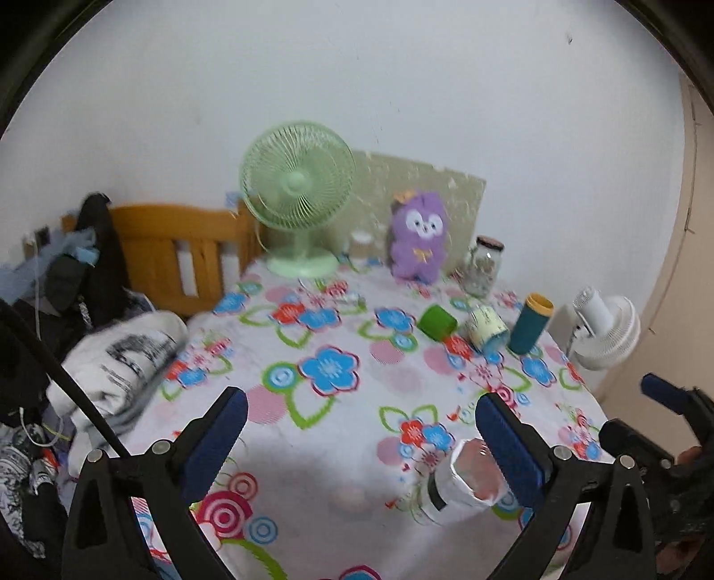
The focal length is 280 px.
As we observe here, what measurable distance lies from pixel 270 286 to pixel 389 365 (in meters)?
0.293

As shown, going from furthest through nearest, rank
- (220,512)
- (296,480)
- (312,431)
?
1. (312,431)
2. (296,480)
3. (220,512)

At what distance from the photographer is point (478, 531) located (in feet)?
0.605

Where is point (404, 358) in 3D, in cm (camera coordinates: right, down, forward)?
(6.7, 7.0, 40.3)

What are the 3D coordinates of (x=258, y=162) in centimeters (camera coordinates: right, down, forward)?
(-18.2, -26.6, 41.5)

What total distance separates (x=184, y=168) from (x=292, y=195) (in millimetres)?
443

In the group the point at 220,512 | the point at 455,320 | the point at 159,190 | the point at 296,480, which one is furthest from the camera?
the point at 159,190

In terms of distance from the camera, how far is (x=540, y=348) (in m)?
0.473

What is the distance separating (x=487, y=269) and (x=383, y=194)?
316 millimetres

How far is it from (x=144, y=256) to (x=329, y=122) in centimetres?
68.7

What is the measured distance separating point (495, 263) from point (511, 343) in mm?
217

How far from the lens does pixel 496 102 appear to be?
1.606ft

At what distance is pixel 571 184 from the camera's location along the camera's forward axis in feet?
1.916

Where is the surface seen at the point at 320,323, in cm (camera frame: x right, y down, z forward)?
(-6.5, 2.0, 45.0)

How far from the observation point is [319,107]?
522mm

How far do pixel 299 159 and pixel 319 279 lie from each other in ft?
0.853

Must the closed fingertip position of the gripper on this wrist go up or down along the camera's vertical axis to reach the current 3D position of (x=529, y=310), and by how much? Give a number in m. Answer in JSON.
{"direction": "up", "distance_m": 0.036}

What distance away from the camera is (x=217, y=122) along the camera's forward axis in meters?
0.519

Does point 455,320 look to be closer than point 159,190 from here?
Yes

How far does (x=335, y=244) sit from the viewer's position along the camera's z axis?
71.4 cm

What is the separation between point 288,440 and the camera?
262 millimetres

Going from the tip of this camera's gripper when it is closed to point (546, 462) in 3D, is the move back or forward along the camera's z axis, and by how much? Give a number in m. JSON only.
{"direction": "back", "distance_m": 0.072}

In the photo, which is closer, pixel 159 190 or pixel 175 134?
pixel 175 134

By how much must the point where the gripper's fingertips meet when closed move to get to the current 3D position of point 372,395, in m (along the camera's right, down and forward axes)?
(0.016, 0.071, 0.204)

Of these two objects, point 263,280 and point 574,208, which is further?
point 574,208

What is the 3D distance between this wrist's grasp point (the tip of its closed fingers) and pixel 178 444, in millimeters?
87

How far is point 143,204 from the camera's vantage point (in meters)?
0.599
